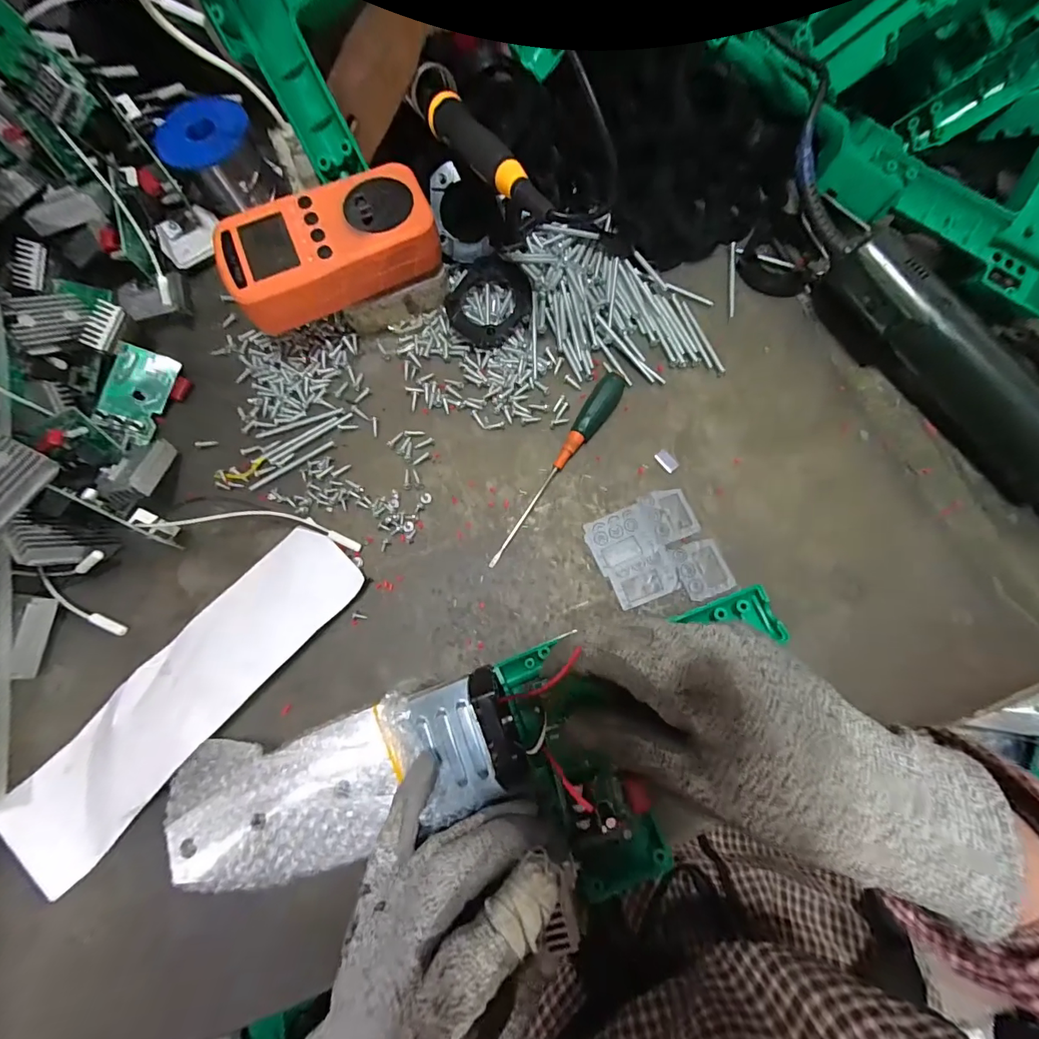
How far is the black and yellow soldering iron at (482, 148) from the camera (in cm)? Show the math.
Opposite edges: (430, 99), (546, 221)
True size across the line of sight ≈ 9.5 cm
Size in pixels = sqrt((546 - 430)^2 + (221 - 99)^2) = 168 px
Focal length ≈ 460 px
Depth = focal length * true size / size in pixels = 460 * 9.5 / 168 = 26.0 cm
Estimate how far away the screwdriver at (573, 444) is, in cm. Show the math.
Opposite edges: (618, 374), (492, 568)
True size across the line of sight ≈ 14.7 cm
Size in pixels = sqrt((618 - 492)^2 + (568 - 374)^2) = 231 px
Depth = focal length * true size / size in pixels = 460 * 14.7 / 231 = 29.3 cm
